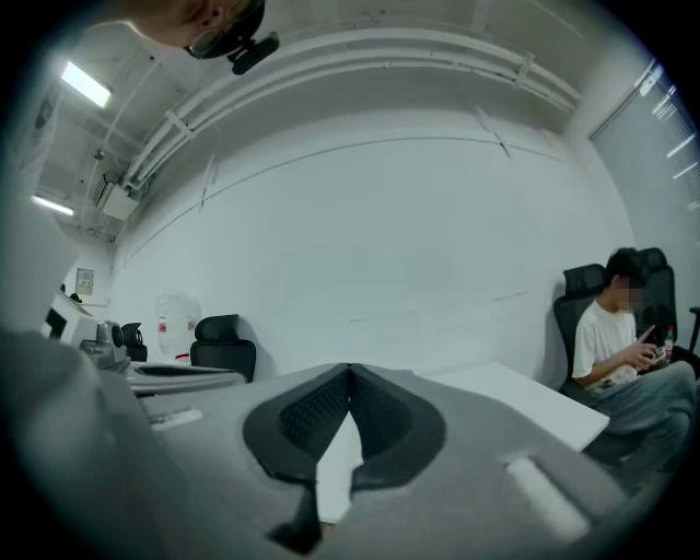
Find the depth of point <430, 237>.
Answer: About 31.7 in
what is distance of point <298, 210> to the camera
Answer: About 36.7 in
How far from the camera would you say point <229, 158> is?
Answer: About 45.7 in
What depth would a depth sensor at the camera report for point <268, 307>?
Answer: About 34.4 in
Depth to point <400, 154>, please.
Answer: About 35.4 in
Find the distance between point <422, 247> and the camera.
Answer: About 31.6 in
How far away from the viewer does point <249, 222> sit?
Answer: About 38.4 in
